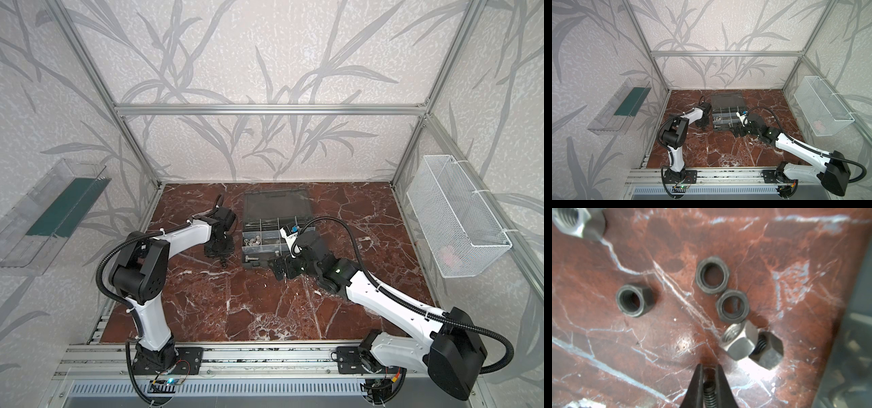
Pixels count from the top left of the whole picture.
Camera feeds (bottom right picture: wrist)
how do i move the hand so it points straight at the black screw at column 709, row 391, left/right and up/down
left: 0.1 inches and down: 0.5 inches
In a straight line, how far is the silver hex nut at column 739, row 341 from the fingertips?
1.8 inches
